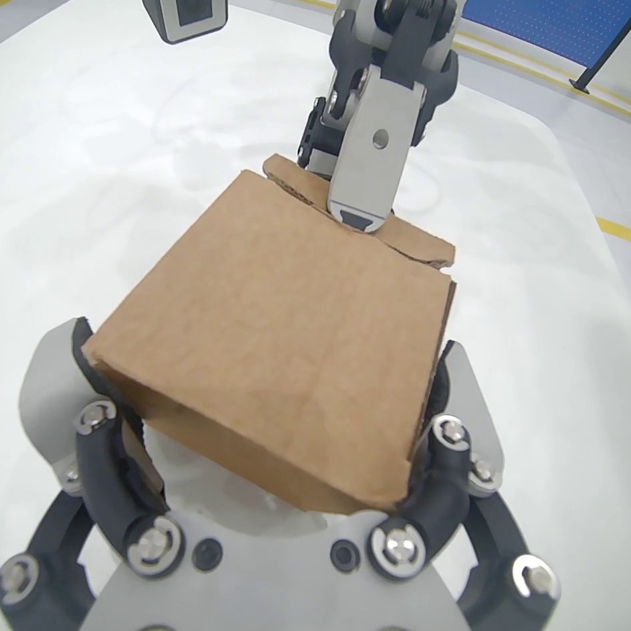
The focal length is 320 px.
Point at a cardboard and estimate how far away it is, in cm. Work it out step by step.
Position in the image: (280, 342)
Edge pixels: (161, 259), (424, 403)
Size in pixels = sqrt((424 - 161)^2 + (403 - 259)^2) = 300 px
Actual size ≈ 8.4 cm
Distance from the camera = focal length * actual size / size in pixels = 320 * 8.4 / 300 = 9.0 cm
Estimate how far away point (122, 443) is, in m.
0.077
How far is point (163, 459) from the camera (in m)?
0.135
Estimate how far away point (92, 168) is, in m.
0.205
